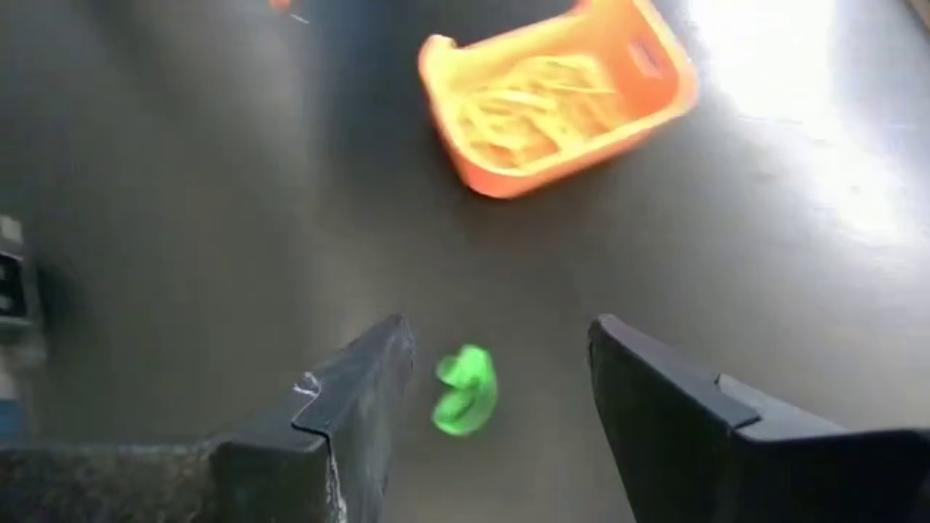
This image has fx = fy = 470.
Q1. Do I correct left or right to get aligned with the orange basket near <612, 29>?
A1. Right.

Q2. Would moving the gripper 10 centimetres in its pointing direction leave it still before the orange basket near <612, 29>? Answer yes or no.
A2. Yes.

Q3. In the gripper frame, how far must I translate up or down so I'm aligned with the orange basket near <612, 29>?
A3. Up 9.3 centimetres.

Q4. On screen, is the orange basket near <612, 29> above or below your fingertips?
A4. Above.

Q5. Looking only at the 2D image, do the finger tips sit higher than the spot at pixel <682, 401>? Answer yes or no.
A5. Yes.

